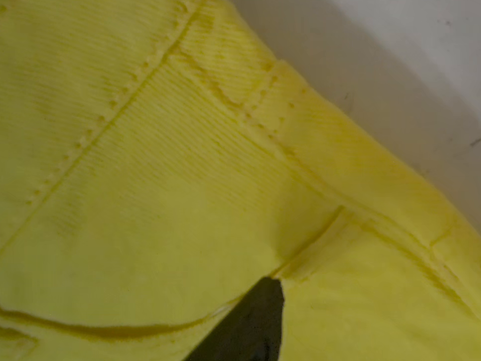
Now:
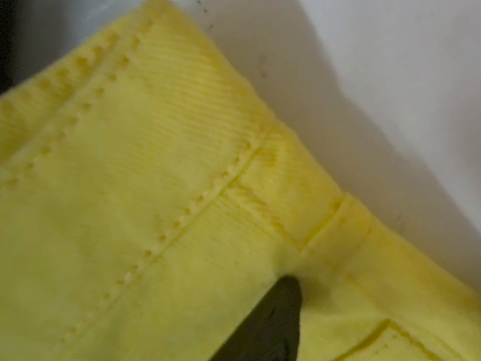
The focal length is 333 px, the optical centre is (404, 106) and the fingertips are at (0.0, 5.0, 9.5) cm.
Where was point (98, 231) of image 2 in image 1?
[53, 90]
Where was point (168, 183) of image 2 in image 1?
[112, 44]
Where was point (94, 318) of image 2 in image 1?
[55, 180]
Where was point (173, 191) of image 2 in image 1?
[119, 53]
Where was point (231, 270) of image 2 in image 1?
[176, 139]
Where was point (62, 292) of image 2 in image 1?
[25, 151]
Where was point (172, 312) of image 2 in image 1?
[125, 180]
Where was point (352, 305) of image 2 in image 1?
[298, 179]
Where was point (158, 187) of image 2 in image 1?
[104, 48]
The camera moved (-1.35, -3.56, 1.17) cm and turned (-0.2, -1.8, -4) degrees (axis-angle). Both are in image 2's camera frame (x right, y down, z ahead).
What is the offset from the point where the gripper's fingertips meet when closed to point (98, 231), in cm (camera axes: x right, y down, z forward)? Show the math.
In image 1: (53, 90)
Lens distortion: small
Corrected for the turn = (53, 90) rotated by (0.2, 1.8, 4) degrees = (76, 66)
Parallax in y = 66 − 231 = -165 px
Pixels from centre = 66 − 106 = -40 px
Depth = (focal length × move down − pixels from centre × move ahead) ÷ parallax = (333 × (-3.56) − (-40) × 1.17) ÷ (-165) = (-1185.48 − (-46.8)) ÷ (-165) = -1138.68 ÷ (-165) = 6.9 cm
Right of the camera ≈ -6.4 cm
Down from the camera ≈ 2.4 cm
From the fingertips = (right, down, depth) − fingertips = (-6.4, 2.4, 6.9) − (0.0, 5.0, 9.5) = (-6.4, -2.6, -2.6) cm
Between the fingers? no
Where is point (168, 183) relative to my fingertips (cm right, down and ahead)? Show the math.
In image 1: (112, 44)
Lens distortion: small
Corrected for the turn = (112, 44) rotated by (0.2, 1.8, 4) degrees = (135, 25)
Parallax in y = 25 − 183 = -158 px
Pixels from centre = 25 − 106 = -81 px
Depth = (focal length × move down − pixels from centre × move ahead) ÷ parallax = (333 × (-3.56) − (-81) × 1.17) ÷ (-158) = (-1185.48 − (-94.77)) ÷ (-158) = -1090.71 ÷ (-158) = 6.9 cm
Right of the camera = (x − centre x) × depth ÷ focal length = (168 − 404) × 6.9 ÷ 333 = -4.9 cm
Down from the camera = (y − centre y) × depth ÷ focal length = (183 − 106) × 6.9 ÷ 333 = 1.6 cm
From the fingertips = (right, down, depth) − fingertips = (-4.9, 1.6, 6.9) − (0.0, 5.0, 9.5) = (-4.9, -3.4, -2.6) cm
Between the fingers? no
